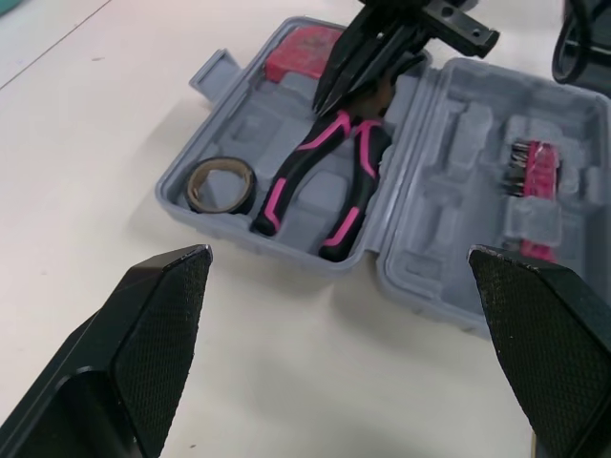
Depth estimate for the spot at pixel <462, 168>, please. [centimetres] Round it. 23 cm
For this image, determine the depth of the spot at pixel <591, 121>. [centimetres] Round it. 26 cm
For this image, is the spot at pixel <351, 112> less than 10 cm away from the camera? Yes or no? No
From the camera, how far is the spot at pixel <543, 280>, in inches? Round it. 3 in
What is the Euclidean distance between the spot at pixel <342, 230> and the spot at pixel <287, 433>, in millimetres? 102 mm
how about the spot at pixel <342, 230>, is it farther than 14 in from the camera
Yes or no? No
